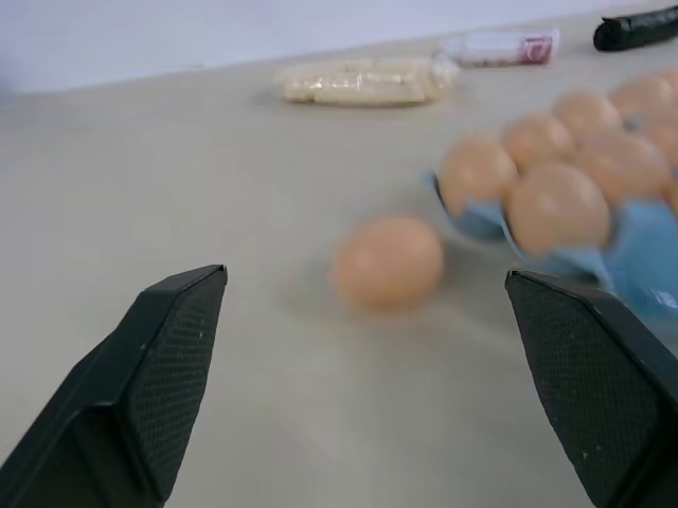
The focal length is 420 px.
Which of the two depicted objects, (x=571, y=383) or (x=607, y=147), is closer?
(x=571, y=383)

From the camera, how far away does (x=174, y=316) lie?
0.07 m

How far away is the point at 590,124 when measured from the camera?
0.24 meters

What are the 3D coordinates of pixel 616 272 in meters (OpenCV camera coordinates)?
(0.109, 0.007, 0.163)

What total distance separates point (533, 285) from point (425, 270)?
0.09 meters

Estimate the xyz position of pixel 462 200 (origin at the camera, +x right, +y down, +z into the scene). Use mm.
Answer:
(62, -28, 211)

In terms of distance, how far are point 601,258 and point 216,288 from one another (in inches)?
5.44

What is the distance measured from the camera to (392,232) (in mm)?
180

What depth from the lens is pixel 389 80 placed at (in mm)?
431

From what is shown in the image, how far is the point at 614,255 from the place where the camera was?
0.543 ft

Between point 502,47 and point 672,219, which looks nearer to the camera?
point 672,219

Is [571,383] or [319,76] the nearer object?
[571,383]

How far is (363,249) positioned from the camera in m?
0.17

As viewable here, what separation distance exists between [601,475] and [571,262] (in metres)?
0.11

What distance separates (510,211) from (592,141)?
5.9cm

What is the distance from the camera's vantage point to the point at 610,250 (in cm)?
16.7

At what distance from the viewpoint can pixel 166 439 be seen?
0.07 m

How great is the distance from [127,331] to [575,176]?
0.18m

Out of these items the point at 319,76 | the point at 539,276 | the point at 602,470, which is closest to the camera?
the point at 602,470

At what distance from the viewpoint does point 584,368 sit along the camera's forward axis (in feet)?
0.23

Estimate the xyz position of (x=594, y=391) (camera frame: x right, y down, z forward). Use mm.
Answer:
(42, 23, 69)

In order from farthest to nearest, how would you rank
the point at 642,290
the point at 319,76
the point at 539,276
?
the point at 319,76, the point at 642,290, the point at 539,276

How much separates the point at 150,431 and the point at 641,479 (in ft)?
0.23
